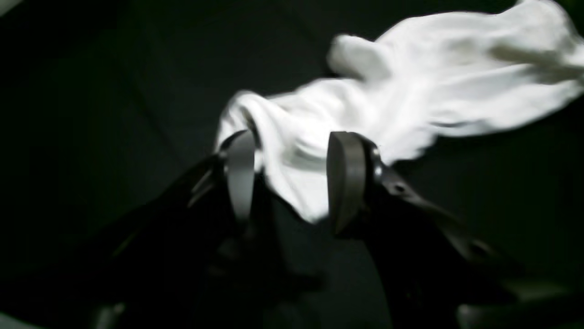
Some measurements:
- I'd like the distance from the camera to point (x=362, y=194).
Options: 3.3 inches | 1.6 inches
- 3.3 inches
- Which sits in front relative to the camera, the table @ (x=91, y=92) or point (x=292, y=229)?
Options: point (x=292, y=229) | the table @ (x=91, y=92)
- point (x=292, y=229)
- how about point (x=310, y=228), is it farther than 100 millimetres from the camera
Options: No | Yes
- Yes
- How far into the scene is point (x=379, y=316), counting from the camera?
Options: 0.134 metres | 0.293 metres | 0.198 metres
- 0.198 metres
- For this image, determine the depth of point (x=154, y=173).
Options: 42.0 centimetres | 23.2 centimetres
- 23.2 centimetres
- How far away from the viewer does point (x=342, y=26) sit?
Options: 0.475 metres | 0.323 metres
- 0.323 metres
